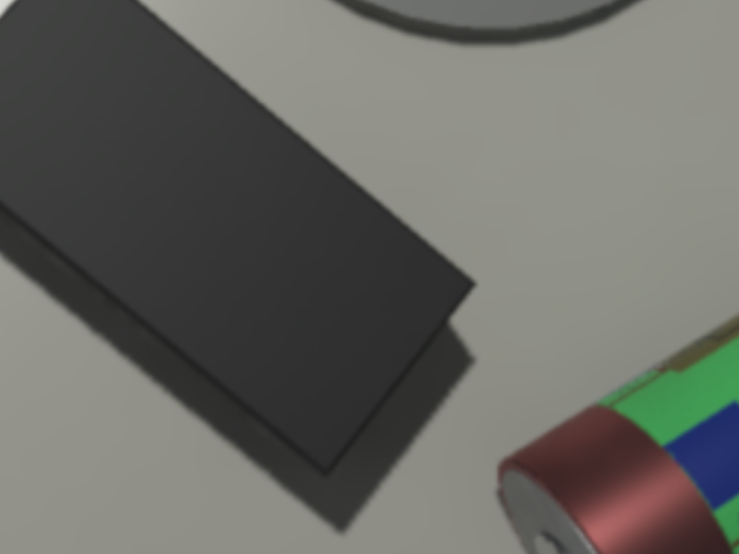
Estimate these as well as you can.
From the camera's point of view, is the block at [189, 210] more than 20 cm away? (yes/no)
Answer: no
Find the depth of the surface at [304, 455]. I need it in cm. A rough figure will do. Number only.
Answer: 14
Between the surface at [378, 272] and the surface at [198, 25], what's closest to the camera?
Answer: surface at [378, 272]
What's the camera's distance to the surface at [254, 508]? I need it in cm. A rough figure will do. Number only.
Answer: 16
i need the depth for the surface at [398, 246]
I need it in cm. A rough figure will do. Number only.
Answer: 15
6 cm: is the surface at [192, 210] farther than that from the camera? (yes/no)
Answer: yes
How far does the block at [189, 210] sit from the surface at [398, 246]? I need it in cm. A rough figure will do. Number only.
Answer: 3
How far do you reckon the surface at [192, 210] is from the surface at [254, 508]? I need it in cm. A rough figure will do. Number only.
Answer: 5
